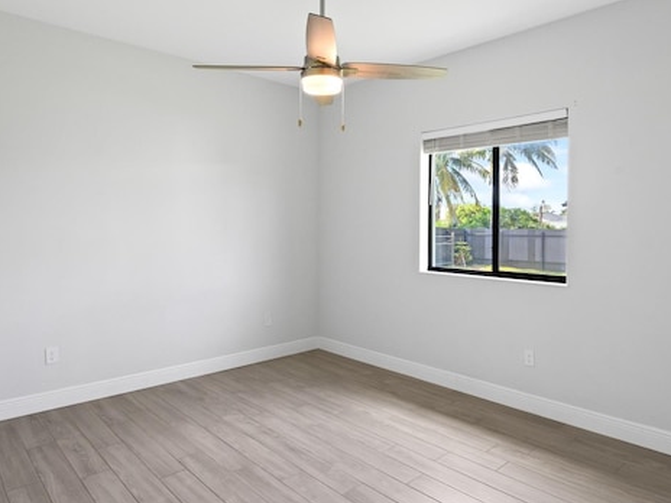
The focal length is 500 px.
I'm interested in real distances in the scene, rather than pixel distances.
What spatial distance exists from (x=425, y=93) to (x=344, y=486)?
9.66ft

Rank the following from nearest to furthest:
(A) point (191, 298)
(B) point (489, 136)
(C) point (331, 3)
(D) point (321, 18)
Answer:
1. (D) point (321, 18)
2. (C) point (331, 3)
3. (B) point (489, 136)
4. (A) point (191, 298)

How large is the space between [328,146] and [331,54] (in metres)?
2.65

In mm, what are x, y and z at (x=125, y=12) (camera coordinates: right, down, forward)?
(-1346, -1540, 3279)

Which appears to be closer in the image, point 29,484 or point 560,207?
point 29,484

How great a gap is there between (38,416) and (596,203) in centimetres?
388

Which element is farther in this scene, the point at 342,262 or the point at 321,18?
the point at 342,262

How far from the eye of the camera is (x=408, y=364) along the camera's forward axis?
14.0 feet

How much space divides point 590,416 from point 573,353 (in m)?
0.40

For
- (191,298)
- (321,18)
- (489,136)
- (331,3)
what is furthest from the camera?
(191,298)

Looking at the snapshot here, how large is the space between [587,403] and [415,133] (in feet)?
7.82

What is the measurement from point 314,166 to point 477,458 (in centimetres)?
322

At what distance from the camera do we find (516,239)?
362cm

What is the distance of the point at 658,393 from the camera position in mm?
2815

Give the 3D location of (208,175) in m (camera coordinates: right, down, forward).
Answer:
(-1.07, -0.65, 4.35)

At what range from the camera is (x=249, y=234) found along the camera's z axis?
4.65 metres

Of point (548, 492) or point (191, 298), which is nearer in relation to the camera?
point (548, 492)

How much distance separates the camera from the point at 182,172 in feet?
13.8

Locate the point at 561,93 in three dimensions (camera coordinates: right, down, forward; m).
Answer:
(1.48, -1.04, 3.18)

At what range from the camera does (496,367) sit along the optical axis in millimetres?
3621

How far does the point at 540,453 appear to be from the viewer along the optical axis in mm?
2842

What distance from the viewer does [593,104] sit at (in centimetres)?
303

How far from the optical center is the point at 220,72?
172 inches
